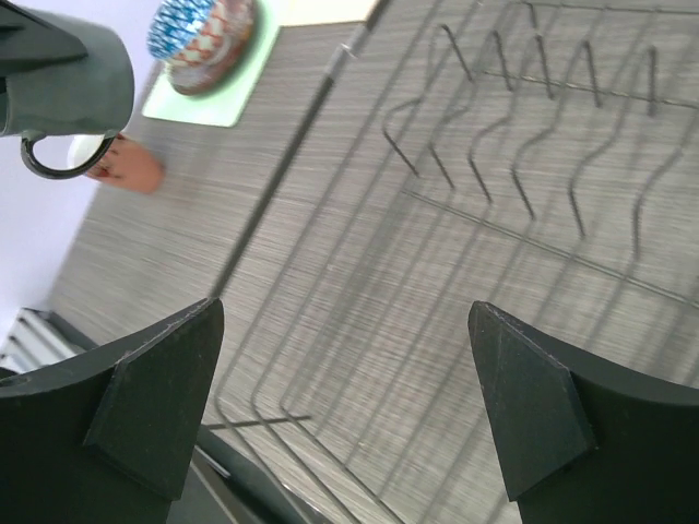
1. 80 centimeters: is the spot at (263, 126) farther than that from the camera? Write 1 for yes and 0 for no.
0
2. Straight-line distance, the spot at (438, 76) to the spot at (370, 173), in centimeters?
10.1
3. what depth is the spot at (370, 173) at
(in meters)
0.375
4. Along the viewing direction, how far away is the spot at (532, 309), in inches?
10.8
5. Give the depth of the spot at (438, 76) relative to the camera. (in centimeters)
36.9
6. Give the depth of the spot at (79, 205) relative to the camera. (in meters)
0.650
